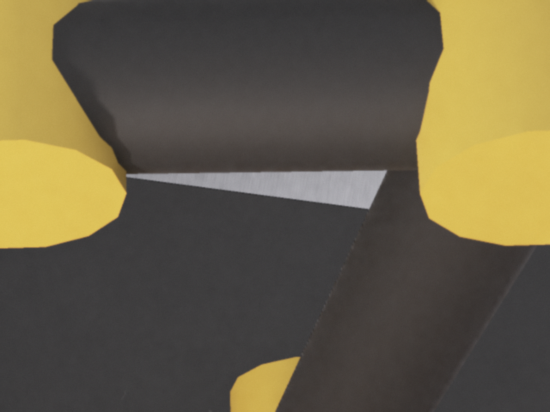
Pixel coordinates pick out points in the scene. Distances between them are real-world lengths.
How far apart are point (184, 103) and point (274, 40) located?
49mm

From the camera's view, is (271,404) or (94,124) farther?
(271,404)

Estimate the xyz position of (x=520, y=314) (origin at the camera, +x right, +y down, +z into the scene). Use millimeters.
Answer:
(169, 75, 1578)

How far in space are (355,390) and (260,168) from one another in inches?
9.16

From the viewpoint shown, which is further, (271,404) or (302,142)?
(271,404)

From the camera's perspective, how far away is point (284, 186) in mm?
2512

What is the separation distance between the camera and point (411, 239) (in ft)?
3.555

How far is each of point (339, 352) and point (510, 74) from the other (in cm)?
30.2

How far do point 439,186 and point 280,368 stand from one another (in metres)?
0.452

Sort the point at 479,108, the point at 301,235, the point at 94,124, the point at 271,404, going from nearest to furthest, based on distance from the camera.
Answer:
1. the point at 479,108
2. the point at 94,124
3. the point at 271,404
4. the point at 301,235

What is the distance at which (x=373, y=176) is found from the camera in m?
2.517

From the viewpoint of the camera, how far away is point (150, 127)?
1.015 meters

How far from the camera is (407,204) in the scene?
1071 mm

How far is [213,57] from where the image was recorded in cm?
100.2

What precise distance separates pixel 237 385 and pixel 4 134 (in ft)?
1.523

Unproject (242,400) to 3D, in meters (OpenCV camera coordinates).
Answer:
(-0.020, 0.120, 1.419)

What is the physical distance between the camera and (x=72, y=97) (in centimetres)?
101.8

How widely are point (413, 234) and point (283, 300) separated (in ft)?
1.678

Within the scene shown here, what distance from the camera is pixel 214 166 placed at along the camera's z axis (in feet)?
3.385

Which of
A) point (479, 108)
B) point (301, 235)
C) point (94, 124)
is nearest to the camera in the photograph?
point (479, 108)

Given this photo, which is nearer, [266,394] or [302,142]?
[302,142]

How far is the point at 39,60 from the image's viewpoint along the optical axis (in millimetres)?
1018

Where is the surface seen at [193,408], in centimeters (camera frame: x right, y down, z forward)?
(-5.5, 13.7, 154.8)
